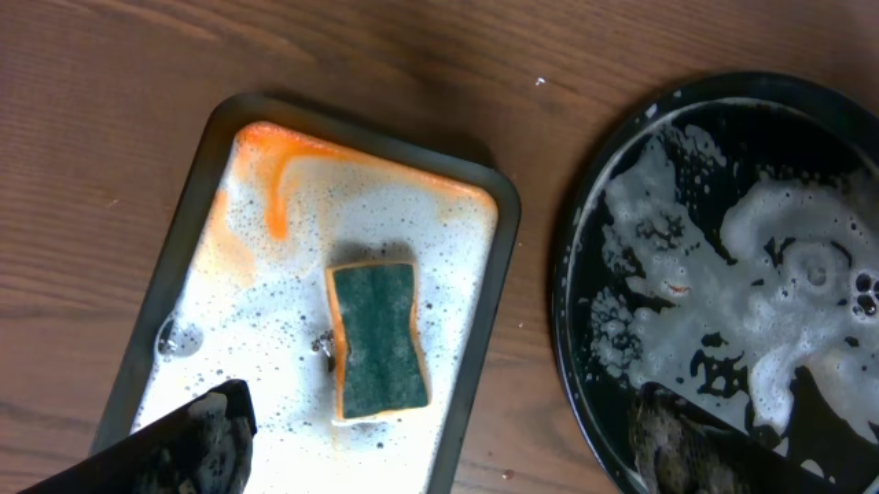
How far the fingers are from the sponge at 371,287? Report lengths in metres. 0.170 metres
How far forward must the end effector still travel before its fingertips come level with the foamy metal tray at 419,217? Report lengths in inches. 8.0 inches
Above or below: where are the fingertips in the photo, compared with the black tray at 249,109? below
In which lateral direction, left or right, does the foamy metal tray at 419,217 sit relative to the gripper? left
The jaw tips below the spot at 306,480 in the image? no
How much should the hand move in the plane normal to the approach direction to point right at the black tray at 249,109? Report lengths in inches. 4.6 inches left, then 1.2 inches up
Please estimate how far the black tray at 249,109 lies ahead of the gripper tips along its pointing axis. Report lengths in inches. 8.1 inches
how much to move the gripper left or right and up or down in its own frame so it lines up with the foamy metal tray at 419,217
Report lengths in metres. 0.015 metres left, then 0.040 metres down
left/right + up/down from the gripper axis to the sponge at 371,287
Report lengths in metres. 0.041 metres left, then 0.063 metres down
